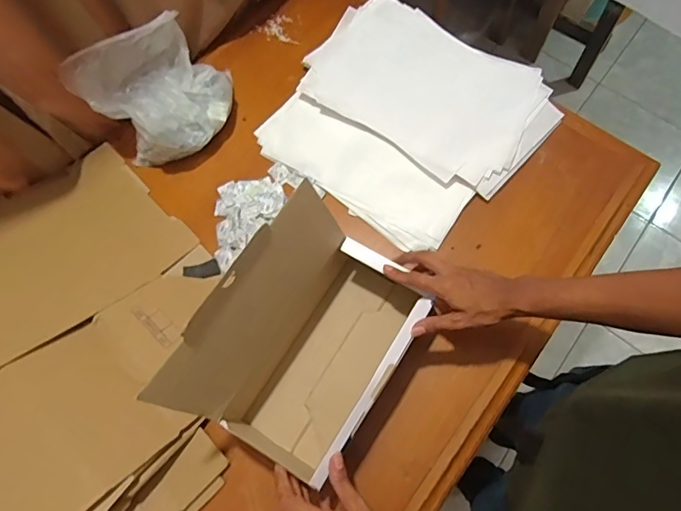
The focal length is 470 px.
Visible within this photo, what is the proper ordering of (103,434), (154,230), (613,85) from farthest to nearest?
1. (613,85)
2. (154,230)
3. (103,434)

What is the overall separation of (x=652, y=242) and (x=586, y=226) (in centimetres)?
100.4

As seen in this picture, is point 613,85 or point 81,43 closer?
point 81,43

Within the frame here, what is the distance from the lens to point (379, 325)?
0.719m

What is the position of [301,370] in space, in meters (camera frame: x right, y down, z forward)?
(-0.054, 0.167, 0.711)

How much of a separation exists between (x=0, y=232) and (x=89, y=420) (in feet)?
1.124

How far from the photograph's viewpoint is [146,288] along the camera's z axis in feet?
2.435

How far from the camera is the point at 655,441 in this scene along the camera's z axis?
289mm

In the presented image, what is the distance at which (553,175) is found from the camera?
75.5 cm

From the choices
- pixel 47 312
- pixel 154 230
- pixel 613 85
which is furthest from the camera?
pixel 613 85

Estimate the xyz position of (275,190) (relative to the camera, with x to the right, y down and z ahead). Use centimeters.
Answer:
(-10.5, -11.0, 78.8)

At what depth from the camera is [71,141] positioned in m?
0.795

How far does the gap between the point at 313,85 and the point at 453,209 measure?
0.326m

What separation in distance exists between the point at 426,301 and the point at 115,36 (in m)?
0.578

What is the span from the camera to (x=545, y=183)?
0.753 meters

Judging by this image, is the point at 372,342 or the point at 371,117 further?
the point at 371,117

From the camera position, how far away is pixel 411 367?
2.299 feet

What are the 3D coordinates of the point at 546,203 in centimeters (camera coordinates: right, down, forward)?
(33.7, -8.6, 74.1)

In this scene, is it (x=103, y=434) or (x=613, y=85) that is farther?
(x=613, y=85)

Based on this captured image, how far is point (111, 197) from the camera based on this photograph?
32.00 inches

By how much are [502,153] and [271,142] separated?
392 millimetres

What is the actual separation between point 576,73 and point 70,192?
1.726 meters

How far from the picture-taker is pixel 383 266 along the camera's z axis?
629 millimetres
